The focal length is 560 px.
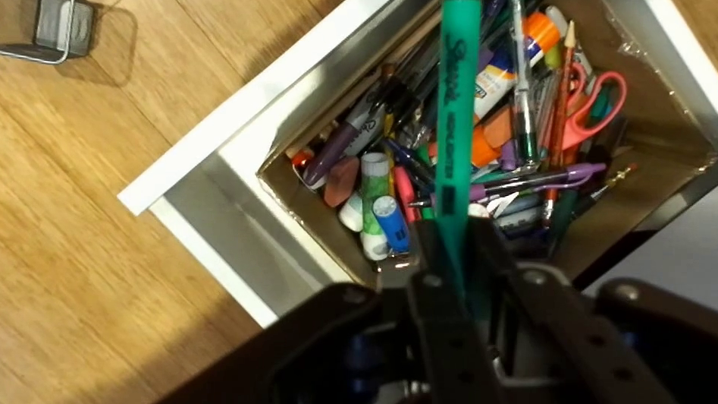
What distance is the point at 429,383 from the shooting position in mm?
88

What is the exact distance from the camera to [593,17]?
359mm

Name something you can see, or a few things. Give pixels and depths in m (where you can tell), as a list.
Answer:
- mesh cup [37, 14]
- green pen [456, 110]: 0.156 m
- open drawer [286, 74]: 0.323 m

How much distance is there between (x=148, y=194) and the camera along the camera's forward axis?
310 mm

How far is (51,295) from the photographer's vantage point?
0.80 m

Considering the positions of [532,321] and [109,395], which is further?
[109,395]

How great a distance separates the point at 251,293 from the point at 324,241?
0.06 m

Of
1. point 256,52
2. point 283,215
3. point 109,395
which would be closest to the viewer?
point 283,215

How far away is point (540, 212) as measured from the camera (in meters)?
0.41

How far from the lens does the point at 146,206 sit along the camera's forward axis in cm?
31.2

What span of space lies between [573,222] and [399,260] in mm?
139

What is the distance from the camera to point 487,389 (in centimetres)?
8.6

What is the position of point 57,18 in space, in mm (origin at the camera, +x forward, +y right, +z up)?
(713, -391, 238)

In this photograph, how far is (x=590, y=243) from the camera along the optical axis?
1.253 ft

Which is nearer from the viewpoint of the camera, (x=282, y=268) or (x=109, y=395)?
(x=282, y=268)

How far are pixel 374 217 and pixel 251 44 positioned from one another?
450mm

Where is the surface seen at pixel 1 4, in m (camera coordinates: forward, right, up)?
(0.709, -0.462, 0.254)

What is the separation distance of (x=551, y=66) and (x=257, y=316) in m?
0.26
